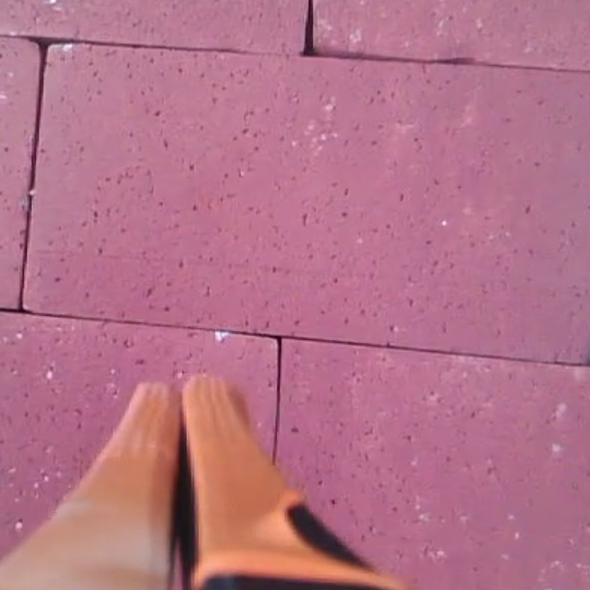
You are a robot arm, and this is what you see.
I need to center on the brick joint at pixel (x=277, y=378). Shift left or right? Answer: Right!
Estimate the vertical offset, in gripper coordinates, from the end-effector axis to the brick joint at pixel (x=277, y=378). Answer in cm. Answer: 8.9 cm down.
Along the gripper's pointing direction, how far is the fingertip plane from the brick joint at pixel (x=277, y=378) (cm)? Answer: 16.7 cm forward.
